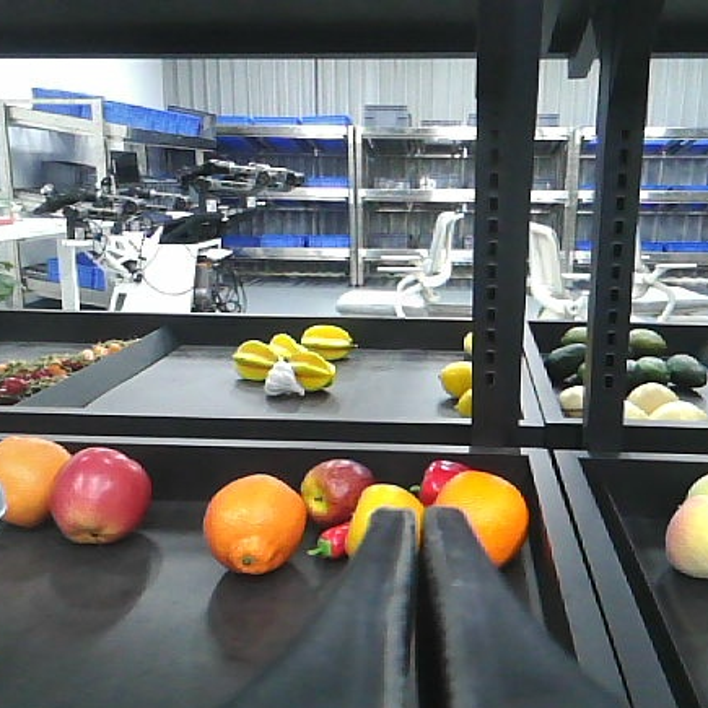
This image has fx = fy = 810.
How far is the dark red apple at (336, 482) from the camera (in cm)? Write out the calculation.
Real span ≈ 7.2 cm
Edges: (312, 519), (352, 459)
Apparent span = √((352 - 312)² + (519 - 459)²) = 72 px
Distance = focal length × real span / apparent span = 810 × 7.2 / 72 = 81.0 cm
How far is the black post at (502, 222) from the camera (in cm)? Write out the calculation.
Real span ≈ 5.6 cm
Edges: (476, 221), (528, 223)
Apparent span = √((528 - 476)² + (223 - 221)²) = 52 px
Distance = focal length × real span / apparent span = 810 × 5.6 / 52 = 87.2 cm
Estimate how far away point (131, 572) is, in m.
0.76
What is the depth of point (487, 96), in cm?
82.8
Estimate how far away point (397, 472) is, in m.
0.90
